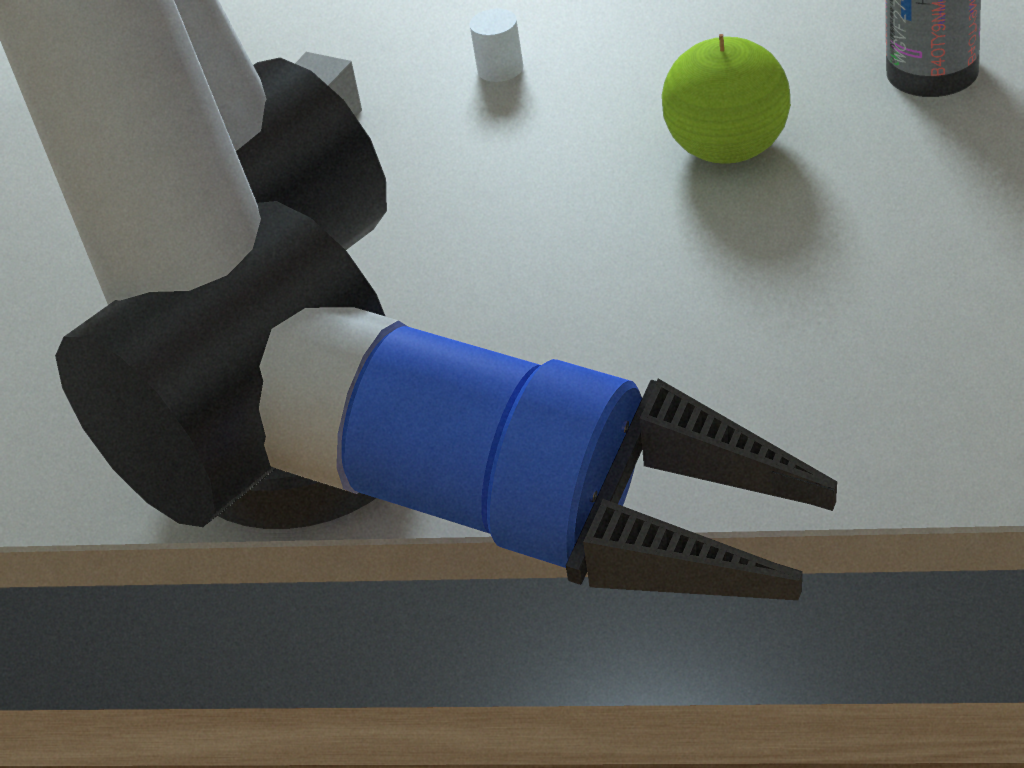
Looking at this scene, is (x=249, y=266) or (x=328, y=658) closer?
(x=249, y=266)

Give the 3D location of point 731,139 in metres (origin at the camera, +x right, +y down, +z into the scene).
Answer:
(0.123, -0.136, 1.162)

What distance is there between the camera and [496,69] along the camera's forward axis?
1286mm

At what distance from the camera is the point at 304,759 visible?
57.9cm

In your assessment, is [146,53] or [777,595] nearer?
[777,595]

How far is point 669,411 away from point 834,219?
1.194 ft

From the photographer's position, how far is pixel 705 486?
3.316 ft

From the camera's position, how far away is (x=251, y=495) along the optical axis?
39.67 inches

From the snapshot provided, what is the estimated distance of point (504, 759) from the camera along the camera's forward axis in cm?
57.0

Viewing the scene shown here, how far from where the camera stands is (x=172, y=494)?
85.6 cm

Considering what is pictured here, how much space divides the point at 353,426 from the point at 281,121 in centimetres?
18.4

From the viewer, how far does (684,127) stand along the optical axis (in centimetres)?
116.8

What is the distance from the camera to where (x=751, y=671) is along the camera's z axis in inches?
70.91

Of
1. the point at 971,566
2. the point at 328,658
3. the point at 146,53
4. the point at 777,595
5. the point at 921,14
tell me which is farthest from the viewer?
the point at 328,658

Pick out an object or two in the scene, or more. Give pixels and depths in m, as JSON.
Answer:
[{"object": "cylinder", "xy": [496, 45], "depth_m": 1.274}]

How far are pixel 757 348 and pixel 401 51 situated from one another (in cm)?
37.5

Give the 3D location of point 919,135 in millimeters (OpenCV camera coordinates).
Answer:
(234, -143, 1195)

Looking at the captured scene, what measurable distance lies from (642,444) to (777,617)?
1.046m
